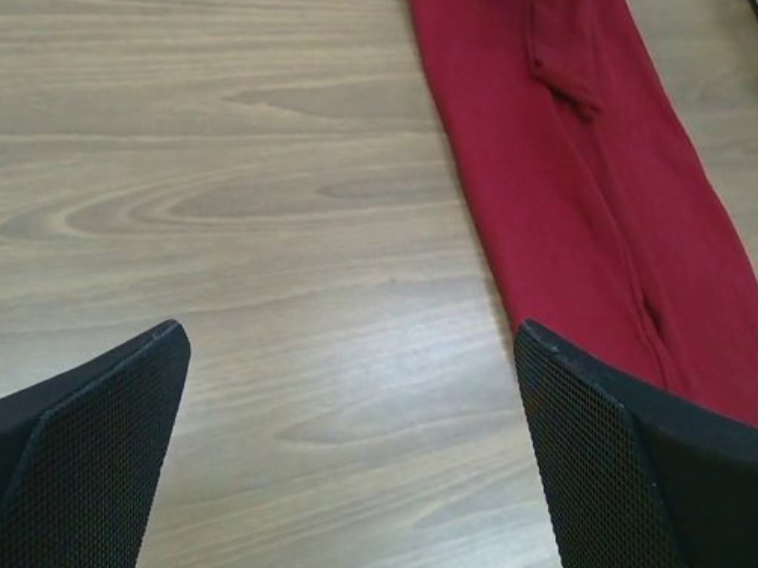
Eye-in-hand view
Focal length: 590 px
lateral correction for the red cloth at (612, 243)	right
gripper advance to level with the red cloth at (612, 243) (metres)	0.212
